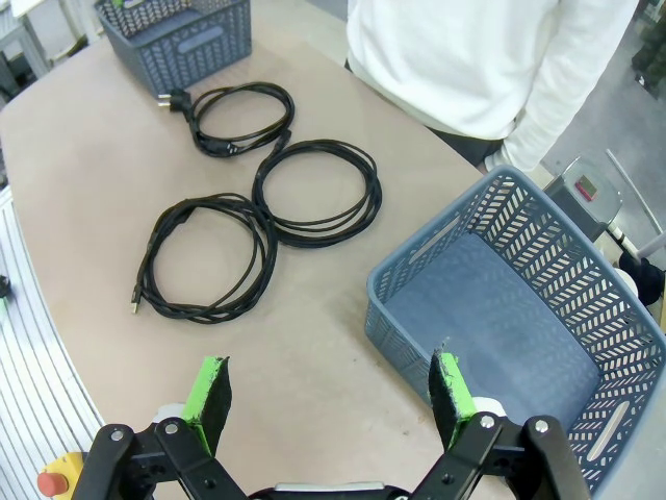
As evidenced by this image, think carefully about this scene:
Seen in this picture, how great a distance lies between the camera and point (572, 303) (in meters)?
0.39

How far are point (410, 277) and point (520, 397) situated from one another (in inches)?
7.78

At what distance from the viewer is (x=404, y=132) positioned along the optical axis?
54.4 centimetres

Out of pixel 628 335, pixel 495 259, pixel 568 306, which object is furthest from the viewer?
pixel 495 259

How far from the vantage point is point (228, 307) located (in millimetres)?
402

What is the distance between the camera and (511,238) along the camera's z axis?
1.386 feet

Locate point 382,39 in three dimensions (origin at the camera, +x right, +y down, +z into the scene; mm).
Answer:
(76, -330, 499)

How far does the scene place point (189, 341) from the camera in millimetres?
399

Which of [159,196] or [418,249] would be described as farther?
[159,196]

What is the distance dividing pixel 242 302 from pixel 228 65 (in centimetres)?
44.6

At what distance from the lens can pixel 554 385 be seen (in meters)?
0.39

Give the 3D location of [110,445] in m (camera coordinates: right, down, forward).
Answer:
(-0.057, 0.048, 0.077)

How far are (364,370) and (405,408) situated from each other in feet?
0.20

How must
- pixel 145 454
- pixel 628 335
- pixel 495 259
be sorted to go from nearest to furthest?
pixel 145 454 → pixel 628 335 → pixel 495 259

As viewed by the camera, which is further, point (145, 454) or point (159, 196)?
point (159, 196)

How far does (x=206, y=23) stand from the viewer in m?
0.49

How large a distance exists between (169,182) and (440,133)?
42.3 centimetres

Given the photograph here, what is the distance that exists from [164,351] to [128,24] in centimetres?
70.0

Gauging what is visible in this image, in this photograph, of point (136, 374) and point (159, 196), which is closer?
point (136, 374)

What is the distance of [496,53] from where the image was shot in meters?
0.42

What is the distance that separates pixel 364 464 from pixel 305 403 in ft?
0.30

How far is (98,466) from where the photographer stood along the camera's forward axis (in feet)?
0.23

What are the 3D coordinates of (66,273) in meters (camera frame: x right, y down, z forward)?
(-0.362, 0.020, 0.422)
